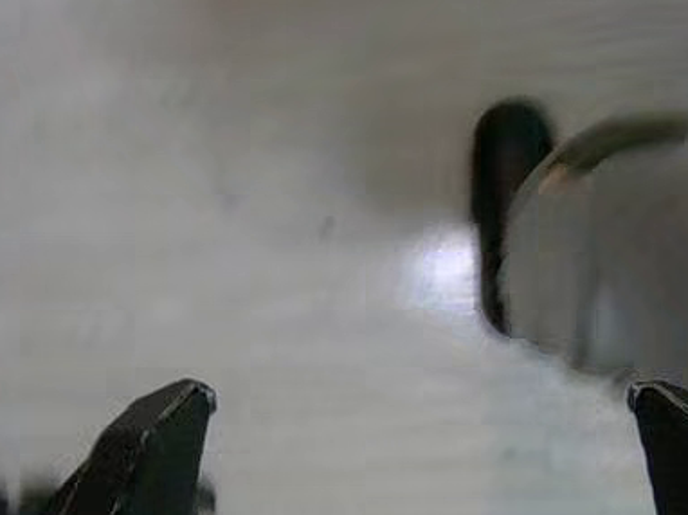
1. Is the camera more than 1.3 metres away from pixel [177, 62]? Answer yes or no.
no
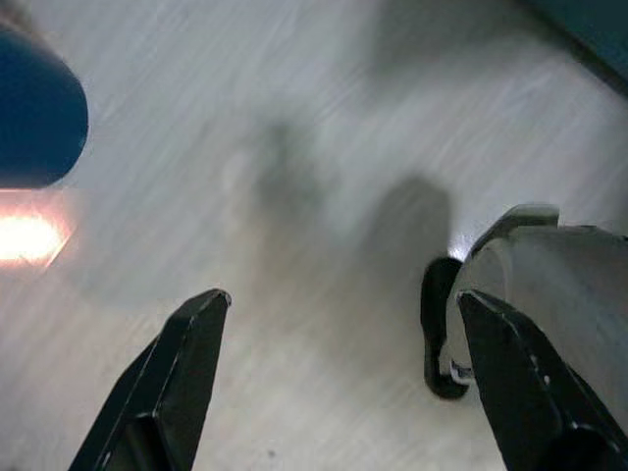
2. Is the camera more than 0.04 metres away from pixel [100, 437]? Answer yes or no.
yes
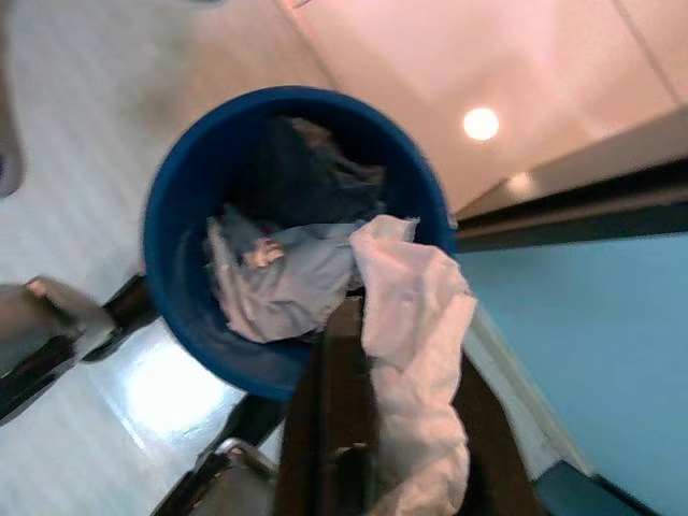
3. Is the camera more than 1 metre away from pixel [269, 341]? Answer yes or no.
no
